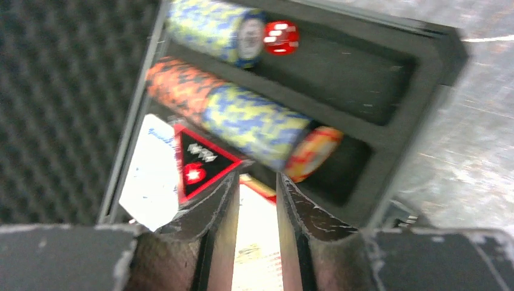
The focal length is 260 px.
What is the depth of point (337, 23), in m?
0.15
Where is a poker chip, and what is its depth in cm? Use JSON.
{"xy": [316, 147], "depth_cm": 14.9}
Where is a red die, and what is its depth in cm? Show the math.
Location: (280, 36)
Endpoints: (264, 37), (299, 37)
Apparent size = 299 - 264 = 35 px
Real size ≈ 2.6 cm
Distance = focal length · real size / apparent size = 260 · 2.6 / 35 = 19.3 cm
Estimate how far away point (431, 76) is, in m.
0.13
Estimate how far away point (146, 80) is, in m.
0.21
